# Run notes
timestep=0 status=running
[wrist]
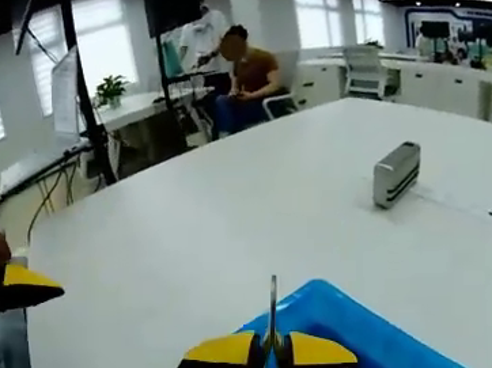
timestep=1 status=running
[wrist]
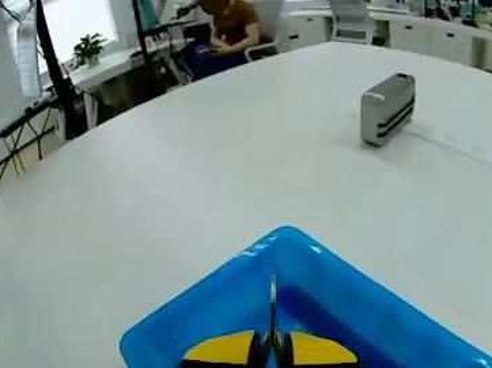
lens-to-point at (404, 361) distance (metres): 0.1
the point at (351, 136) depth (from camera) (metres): 0.4
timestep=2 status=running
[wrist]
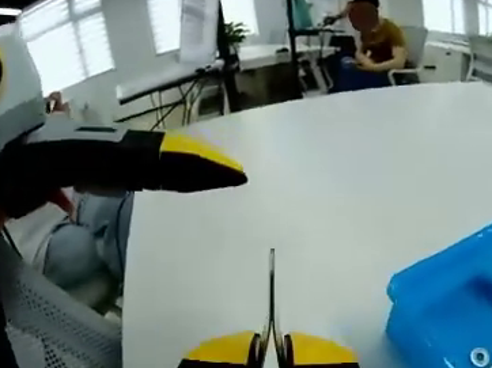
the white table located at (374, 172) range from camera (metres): 0.3
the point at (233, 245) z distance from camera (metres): 0.3
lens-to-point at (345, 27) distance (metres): 2.0
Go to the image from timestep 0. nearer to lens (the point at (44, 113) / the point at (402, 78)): point at (402, 78)
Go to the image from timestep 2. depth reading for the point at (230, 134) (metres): 0.5
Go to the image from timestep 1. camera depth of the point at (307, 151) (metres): 0.3
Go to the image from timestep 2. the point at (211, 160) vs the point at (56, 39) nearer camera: point at (211, 160)
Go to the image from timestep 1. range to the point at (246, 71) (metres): 0.7
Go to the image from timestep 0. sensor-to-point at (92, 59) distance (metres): 3.4
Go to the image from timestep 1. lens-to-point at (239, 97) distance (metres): 0.5
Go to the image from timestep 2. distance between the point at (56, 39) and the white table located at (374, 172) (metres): 4.6
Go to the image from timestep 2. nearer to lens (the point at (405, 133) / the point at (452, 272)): point at (452, 272)
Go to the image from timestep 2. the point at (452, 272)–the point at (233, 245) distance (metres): 0.2
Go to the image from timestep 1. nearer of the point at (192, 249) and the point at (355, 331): point at (355, 331)
